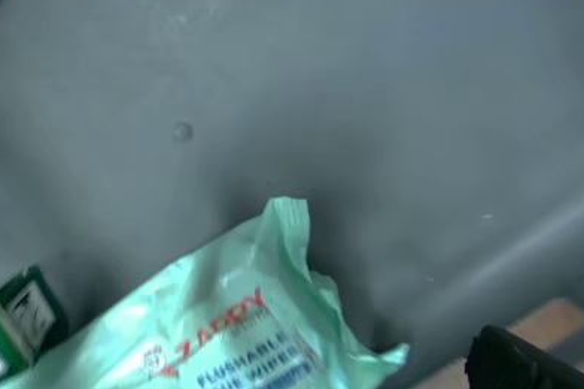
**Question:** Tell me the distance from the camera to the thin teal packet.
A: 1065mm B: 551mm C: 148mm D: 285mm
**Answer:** C

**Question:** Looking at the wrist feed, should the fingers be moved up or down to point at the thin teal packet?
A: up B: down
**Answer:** B

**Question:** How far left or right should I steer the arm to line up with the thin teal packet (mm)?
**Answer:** left by 2mm

